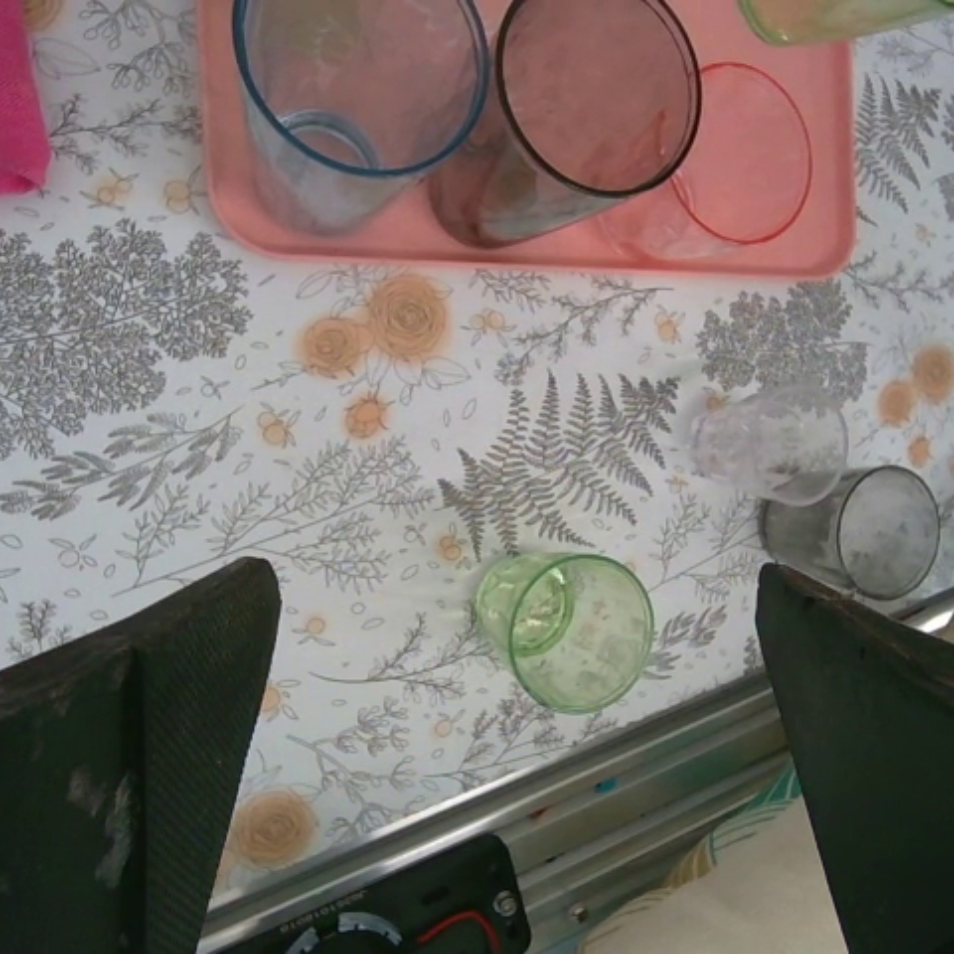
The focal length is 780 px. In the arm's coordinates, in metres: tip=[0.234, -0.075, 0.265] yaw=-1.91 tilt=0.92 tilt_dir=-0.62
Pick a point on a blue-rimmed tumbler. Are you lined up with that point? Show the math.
Blue-rimmed tumbler: pixel (356, 88)
Spot straight below the gripper: (341, 516)
Error right in the image ≈ -0.001 m
Error up in the image ≈ 0.194 m
Image right, in the arm's axes = (cos(yaw), sin(yaw)) = (cos(-1.91), sin(-1.91)) = (-0.333, -0.943)
Image up, in the arm's axes = (-sin(yaw), cos(yaw)) = (0.943, -0.333)
Move = error right × image right + error up × image up = -0.001 × (-0.333, -0.943) + 0.194 × (0.943, -0.333) = (0.183, -0.064) m
New position = tip + move = (0.234, -0.075) + (0.183, -0.064) = (0.417, -0.139) m
Length of the move = √(0.183² + (-0.064)²) = 0.194 m
Lined up (within 0.02 m)? 0.194 ≥ 0.02, so no
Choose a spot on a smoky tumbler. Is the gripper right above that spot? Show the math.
Smoky tumbler: pixel (585, 100)
Spot straight below the gripper: (341, 516)
Error right in the image ≈ 0.087 m
Error up in the image ≈ 0.178 m
Image right, in the arm's axes = (cos(yaw), sin(yaw)) = (cos(-1.91), sin(-1.91)) = (-0.333, -0.943)
Image up, in the arm's axes = (-sin(yaw), cos(yaw)) = (0.943, -0.333)
Move = error right × image right + error up × image up = 0.087 × (-0.333, -0.943) + 0.178 × (0.943, -0.333) = (0.139, -0.141) m
New position = tip + move = (0.234, -0.075) + (0.139, -0.141) = (0.373, -0.216) m
Length of the move = √(0.139² + (-0.141)²) = 0.198 m
Lined up (within 0.02 m)? 0.198 ≥ 0.02, so no
